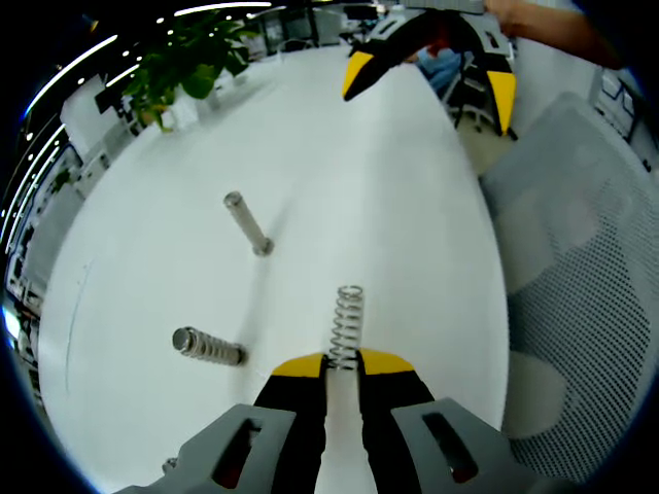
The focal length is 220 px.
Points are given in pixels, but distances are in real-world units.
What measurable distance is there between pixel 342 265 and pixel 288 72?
74.9 centimetres

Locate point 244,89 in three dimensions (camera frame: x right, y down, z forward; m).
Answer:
(-0.288, -0.507, 0.495)

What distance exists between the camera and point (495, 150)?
1.473 m

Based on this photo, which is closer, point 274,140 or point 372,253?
point 372,253

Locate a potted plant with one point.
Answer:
[185, 61]

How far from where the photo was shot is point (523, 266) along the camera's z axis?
0.138m

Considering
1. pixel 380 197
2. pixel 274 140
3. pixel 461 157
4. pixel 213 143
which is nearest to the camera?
pixel 380 197

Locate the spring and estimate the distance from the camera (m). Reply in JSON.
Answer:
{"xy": [348, 322], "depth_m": 0.132}

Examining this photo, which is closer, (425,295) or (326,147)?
(425,295)

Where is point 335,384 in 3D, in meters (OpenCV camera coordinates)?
(-0.001, 0.079, 0.113)

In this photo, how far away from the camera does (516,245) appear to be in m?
0.148

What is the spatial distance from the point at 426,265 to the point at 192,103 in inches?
23.04

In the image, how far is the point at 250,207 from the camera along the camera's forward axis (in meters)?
0.195

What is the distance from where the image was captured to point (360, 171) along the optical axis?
206 mm

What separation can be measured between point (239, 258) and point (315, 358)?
10.7 centimetres

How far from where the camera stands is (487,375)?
0.332ft

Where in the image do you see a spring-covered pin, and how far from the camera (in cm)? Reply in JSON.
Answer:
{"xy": [208, 347], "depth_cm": 9.2}

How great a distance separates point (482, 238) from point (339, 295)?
128mm

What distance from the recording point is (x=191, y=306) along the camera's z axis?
147 millimetres

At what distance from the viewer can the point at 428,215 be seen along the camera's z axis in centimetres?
17.1

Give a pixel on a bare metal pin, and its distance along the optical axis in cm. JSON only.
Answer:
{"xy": [247, 223], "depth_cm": 13.7}
